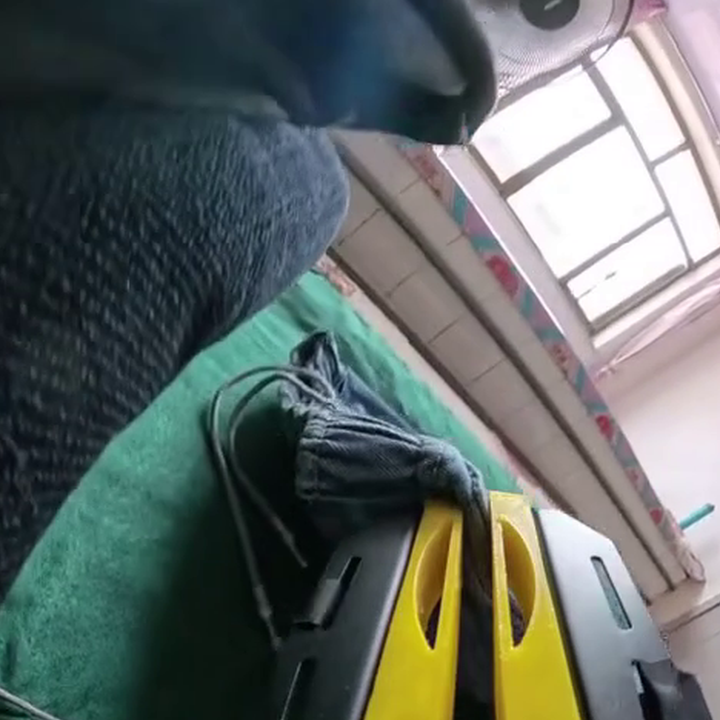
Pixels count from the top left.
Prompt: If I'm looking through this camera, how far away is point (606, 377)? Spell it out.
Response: Four hundred eight centimetres

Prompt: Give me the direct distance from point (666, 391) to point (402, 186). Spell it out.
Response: Three hundred eighty-five centimetres

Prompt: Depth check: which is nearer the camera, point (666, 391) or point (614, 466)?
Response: Point (614, 466)

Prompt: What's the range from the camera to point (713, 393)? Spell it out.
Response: Three hundred thirty-three centimetres

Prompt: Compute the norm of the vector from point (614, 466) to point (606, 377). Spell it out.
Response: Two hundred fifty-three centimetres

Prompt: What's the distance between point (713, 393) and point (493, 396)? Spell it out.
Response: Three hundred twenty-two centimetres

